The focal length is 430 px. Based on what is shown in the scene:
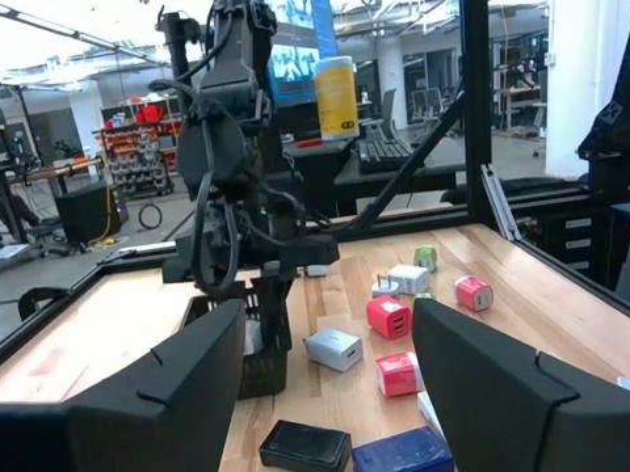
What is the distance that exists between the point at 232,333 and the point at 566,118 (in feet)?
12.800

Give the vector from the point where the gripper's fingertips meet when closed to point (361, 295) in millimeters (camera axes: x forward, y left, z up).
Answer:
(455, -56, -59)

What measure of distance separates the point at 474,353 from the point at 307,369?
1.210ft

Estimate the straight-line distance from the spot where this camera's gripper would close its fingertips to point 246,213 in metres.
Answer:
0.275

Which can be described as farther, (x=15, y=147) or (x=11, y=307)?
(x=15, y=147)

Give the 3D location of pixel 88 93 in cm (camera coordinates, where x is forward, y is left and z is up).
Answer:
(431.9, 237.6, 149.3)

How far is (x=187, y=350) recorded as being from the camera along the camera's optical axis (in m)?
0.073

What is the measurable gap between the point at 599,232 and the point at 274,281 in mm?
679

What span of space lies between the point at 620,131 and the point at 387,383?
2.229ft

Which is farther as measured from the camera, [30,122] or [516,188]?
[30,122]

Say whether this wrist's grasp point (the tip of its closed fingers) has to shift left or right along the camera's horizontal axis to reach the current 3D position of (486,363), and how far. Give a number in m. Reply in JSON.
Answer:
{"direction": "right", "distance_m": 0.025}

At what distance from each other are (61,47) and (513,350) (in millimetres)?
5192

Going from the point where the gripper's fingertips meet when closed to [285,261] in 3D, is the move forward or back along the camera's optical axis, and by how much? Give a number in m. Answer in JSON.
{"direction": "forward", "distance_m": 0.287}

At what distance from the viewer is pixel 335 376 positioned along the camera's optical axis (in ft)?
1.349

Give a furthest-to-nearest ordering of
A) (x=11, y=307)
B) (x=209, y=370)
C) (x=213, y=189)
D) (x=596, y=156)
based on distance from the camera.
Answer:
(x=11, y=307), (x=596, y=156), (x=213, y=189), (x=209, y=370)

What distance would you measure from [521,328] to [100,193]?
3.819 m

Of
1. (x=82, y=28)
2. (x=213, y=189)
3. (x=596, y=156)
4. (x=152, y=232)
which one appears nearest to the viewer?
(x=213, y=189)

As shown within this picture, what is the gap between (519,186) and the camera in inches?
34.01

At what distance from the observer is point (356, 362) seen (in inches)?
16.84

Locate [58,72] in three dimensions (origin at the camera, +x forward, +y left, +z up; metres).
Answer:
(4.196, 2.630, 1.675)

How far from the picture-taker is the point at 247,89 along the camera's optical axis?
14.57 inches

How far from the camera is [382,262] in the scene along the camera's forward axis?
66.3cm

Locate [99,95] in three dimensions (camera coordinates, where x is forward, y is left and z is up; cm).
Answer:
(434.7, 227.6, 148.6)

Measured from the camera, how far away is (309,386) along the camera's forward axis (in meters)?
0.403

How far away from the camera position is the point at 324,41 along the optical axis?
1.265 m

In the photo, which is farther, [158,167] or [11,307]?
[158,167]

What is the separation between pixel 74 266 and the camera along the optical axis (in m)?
3.140
